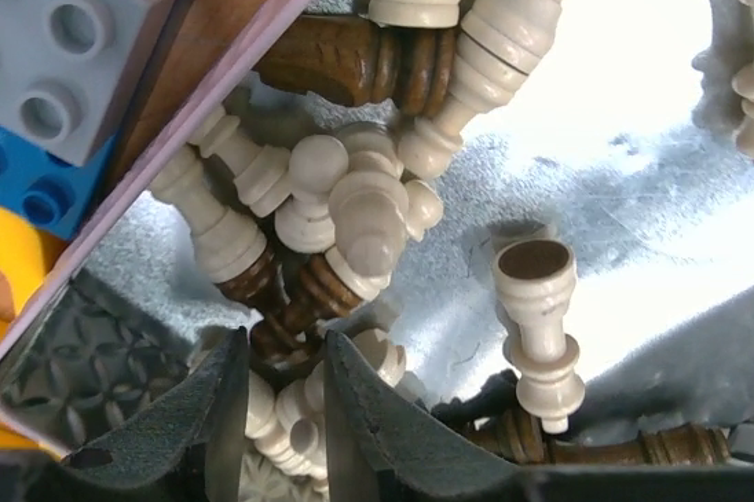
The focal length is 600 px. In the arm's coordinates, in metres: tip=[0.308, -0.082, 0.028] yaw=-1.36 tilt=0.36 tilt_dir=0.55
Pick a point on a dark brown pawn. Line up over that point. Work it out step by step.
Dark brown pawn: pixel (359, 62)
Where the gripper would land: (285, 343)
Offset right in the picture ~ 0.013 m
Offset up in the picture ~ 0.070 m
Picture right, in the arm's axes = (cos(yaw), sin(yaw)) = (cos(-1.36), sin(-1.36)) = (0.209, -0.978)
Picture up, in the arm's axes = (-sin(yaw), cos(yaw)) = (0.978, 0.209)
Move = offset right * picture right + offset up * picture up = 0.013 * (0.209, -0.978) + 0.070 * (0.978, 0.209) = (0.071, 0.002) m
Target = tip + move = (0.308, -0.082) + (0.071, 0.002) = (0.379, -0.080) m
Length of the move = sqrt(0.071**2 + 0.002**2) = 0.071 m
Already lined up (within 0.02 m)? 0.071 >= 0.02, so no
